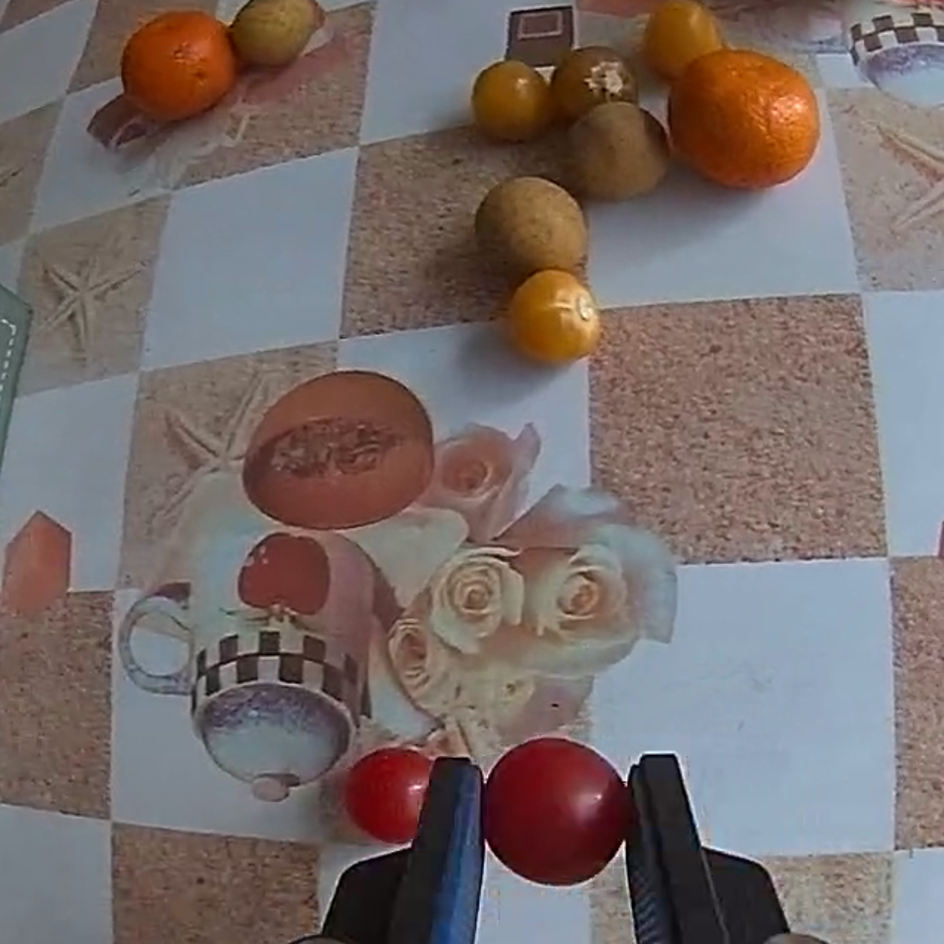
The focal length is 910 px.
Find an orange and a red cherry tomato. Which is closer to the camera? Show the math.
Orange: pixel (739, 105), depth ≈ 18.5 cm
Red cherry tomato: pixel (551, 801), depth ≈ 11.3 cm
Comparison: 11.3 < 18.5
Closer to the camera: red cherry tomato
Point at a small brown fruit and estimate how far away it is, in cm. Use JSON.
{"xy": [616, 145], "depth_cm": 20.0}
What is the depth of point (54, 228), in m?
0.268
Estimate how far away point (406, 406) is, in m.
0.222
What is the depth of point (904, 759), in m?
0.181
